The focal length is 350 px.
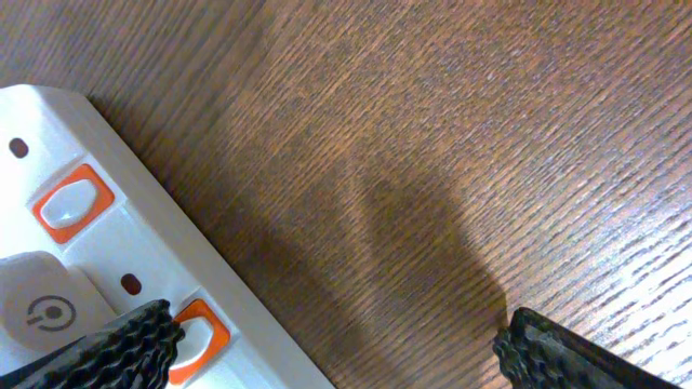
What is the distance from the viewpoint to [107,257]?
0.103 metres

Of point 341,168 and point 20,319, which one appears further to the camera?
point 341,168

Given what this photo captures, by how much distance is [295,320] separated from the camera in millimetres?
118

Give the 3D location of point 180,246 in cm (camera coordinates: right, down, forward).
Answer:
(-5.0, 1.6, 10.7)

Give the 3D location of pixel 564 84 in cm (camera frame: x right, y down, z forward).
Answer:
(5.8, -2.9, 9.1)

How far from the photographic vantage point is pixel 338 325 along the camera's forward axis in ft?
0.374

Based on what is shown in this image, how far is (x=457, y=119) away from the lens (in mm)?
99

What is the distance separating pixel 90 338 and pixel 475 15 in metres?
0.119

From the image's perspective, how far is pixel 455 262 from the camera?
0.338 feet

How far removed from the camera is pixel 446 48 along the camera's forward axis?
0.097 metres

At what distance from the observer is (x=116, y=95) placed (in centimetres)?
12.6

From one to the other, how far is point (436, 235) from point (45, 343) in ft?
0.325

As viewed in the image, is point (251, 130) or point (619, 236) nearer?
point (619, 236)

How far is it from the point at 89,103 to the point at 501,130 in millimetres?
138

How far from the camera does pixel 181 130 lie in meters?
0.121

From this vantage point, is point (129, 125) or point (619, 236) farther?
point (129, 125)

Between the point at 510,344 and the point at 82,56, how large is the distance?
172 mm

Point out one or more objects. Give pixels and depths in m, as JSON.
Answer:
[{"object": "orange-red switch", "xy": [203, 323], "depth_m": 0.100}, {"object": "white block", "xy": [39, 308], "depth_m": 0.081}]
